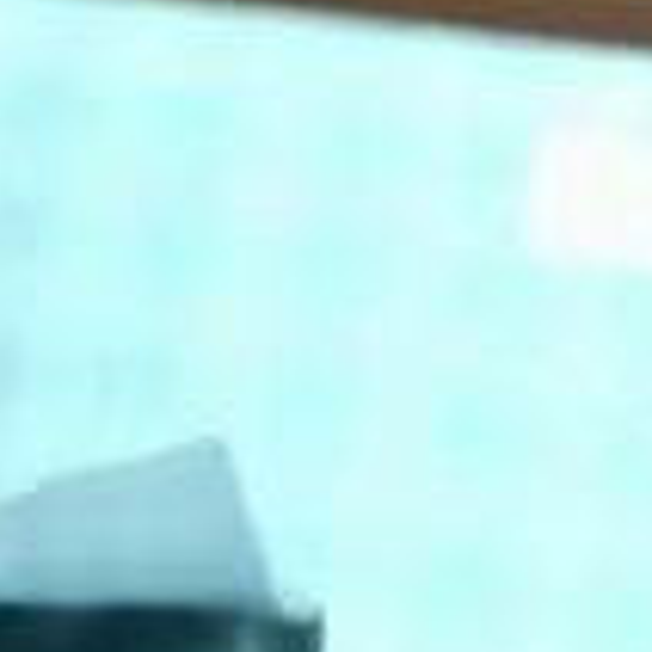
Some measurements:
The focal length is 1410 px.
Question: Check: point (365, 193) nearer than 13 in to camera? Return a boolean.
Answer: false

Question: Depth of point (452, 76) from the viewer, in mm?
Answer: 756 mm

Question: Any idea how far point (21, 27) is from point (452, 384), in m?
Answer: 0.299 m

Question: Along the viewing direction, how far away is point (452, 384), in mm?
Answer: 675 mm

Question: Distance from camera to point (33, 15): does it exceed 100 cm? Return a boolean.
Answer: false

